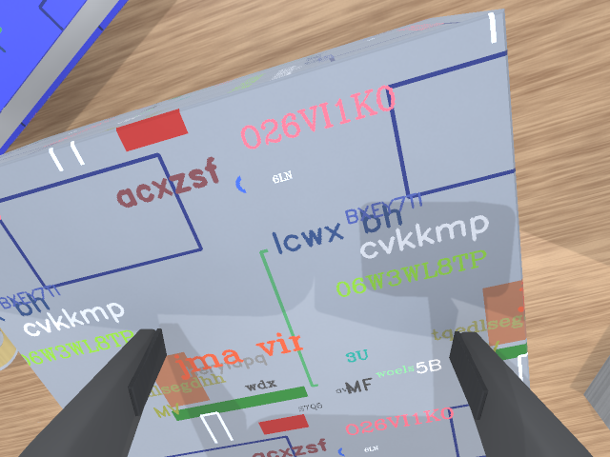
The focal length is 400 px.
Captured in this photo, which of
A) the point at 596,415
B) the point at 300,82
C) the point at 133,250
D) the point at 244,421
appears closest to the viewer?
the point at 300,82

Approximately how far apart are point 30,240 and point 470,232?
125mm

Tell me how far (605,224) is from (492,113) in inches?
5.03

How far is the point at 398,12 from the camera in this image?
149 millimetres

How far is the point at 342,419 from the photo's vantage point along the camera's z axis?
145 millimetres

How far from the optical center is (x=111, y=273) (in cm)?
12.1

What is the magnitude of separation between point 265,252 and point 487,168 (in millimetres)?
64

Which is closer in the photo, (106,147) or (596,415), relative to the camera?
(106,147)

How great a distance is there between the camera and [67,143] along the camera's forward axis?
0.342 ft

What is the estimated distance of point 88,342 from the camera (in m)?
0.133

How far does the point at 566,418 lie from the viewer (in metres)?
0.238

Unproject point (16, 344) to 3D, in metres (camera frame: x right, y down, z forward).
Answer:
(-0.095, 0.038, 0.134)

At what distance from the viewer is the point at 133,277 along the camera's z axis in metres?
0.121

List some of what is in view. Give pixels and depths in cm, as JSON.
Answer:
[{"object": "box", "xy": [284, 248], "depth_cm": 11.5}]

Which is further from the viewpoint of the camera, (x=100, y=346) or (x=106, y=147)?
(x=100, y=346)

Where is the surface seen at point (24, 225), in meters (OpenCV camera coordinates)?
(-0.079, -0.001, 0.114)

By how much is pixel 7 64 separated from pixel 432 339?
166 millimetres

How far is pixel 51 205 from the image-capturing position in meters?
0.111
